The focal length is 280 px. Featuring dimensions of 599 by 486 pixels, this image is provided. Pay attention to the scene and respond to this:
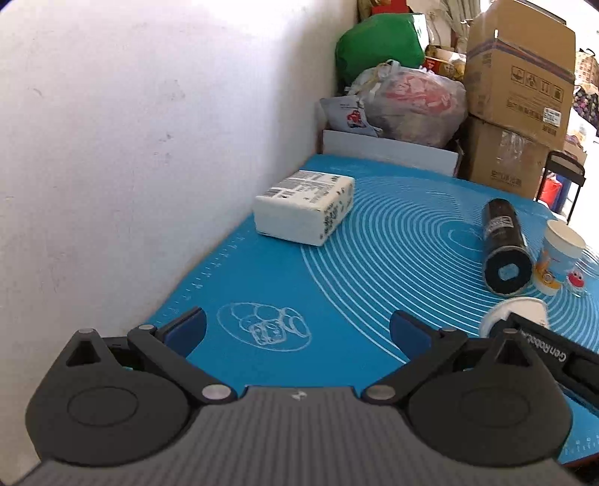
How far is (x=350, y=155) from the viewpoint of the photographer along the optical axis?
704 millimetres

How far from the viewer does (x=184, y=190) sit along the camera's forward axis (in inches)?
10.07

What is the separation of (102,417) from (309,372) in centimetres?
17.1

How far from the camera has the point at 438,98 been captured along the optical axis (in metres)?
0.624

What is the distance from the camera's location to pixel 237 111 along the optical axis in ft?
1.032

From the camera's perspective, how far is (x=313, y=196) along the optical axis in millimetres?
326

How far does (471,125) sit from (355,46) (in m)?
0.425

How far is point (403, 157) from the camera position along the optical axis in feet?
2.145

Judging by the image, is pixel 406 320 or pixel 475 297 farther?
pixel 475 297

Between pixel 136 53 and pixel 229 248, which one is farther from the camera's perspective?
pixel 229 248

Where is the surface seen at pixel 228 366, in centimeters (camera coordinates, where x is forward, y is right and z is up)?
(19.4, -5.6, -9.2)

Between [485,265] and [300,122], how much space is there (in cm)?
45.9

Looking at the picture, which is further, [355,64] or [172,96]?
[355,64]

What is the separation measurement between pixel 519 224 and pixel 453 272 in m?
0.130

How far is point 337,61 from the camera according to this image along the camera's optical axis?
763 millimetres

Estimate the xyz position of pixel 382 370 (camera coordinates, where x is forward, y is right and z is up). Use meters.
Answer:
(0.196, 0.063, -0.097)

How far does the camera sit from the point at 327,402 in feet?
0.186
